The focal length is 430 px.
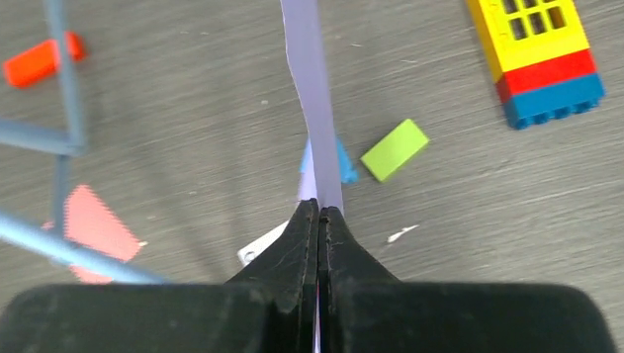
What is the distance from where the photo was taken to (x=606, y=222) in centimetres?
32.2

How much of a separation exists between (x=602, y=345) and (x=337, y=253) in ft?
0.23

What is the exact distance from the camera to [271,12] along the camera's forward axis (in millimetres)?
393

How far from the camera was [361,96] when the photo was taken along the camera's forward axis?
1.209ft

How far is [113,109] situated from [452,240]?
0.33 metres

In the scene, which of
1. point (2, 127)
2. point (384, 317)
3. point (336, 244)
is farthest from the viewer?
point (2, 127)

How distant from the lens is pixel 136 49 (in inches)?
16.37

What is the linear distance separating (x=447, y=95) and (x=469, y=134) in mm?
38

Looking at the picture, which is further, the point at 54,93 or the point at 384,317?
the point at 54,93

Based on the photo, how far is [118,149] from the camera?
408mm

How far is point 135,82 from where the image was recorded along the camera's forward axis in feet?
1.35

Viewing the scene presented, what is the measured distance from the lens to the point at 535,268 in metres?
0.33

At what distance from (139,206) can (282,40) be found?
0.657 ft

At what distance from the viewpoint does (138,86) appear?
0.41m

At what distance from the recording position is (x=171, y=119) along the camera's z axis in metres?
0.40

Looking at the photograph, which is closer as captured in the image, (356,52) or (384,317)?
(384,317)

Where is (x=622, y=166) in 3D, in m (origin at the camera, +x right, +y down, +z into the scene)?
(0.244, -0.008, 0.323)

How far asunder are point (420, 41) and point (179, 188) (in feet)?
0.82

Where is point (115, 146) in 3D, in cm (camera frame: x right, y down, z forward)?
(-18.6, -2.8, 40.9)

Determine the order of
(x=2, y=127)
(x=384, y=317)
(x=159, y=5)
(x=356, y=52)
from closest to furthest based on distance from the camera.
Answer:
(x=384, y=317), (x=2, y=127), (x=356, y=52), (x=159, y=5)

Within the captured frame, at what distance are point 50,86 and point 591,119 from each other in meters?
0.50

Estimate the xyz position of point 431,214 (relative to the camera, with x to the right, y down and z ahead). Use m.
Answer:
(0.098, 0.031, 0.348)

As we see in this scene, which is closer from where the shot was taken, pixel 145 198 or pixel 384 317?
pixel 384 317
